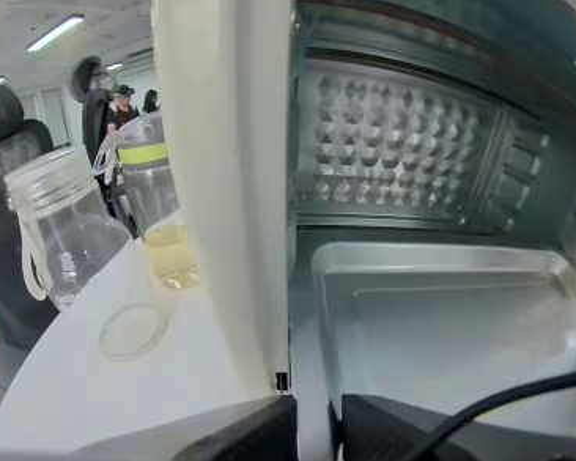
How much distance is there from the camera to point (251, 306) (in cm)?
8.1

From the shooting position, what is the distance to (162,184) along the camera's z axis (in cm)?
21.2

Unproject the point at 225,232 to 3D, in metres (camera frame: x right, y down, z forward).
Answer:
(-0.017, 0.000, 0.066)

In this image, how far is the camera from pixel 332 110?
279 mm

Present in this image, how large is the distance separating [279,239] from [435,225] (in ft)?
1.185

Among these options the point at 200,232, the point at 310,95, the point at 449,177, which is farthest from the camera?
the point at 449,177

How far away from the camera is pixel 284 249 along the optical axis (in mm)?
82

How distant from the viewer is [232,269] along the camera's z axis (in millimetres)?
73

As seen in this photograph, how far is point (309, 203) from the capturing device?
1.121ft

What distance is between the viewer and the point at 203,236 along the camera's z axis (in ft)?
0.224

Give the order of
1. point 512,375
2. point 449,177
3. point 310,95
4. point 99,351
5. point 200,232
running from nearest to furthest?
point 200,232 < point 512,375 < point 99,351 < point 310,95 < point 449,177

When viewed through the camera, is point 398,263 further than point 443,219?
No

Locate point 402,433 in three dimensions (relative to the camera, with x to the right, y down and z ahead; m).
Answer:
(0.035, 0.062, 0.051)

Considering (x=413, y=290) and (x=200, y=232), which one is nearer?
(x=200, y=232)

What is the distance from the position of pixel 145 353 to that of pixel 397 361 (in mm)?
213

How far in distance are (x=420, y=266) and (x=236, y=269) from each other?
0.454 feet

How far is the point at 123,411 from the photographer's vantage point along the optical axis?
13.3 centimetres

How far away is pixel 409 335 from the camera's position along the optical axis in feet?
0.410

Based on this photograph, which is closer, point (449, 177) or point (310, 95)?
point (310, 95)

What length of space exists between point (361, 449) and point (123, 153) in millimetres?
269

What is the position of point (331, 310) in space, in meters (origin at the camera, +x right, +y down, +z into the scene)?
(0.026, 0.048, 0.136)

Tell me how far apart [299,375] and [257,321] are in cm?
4.2
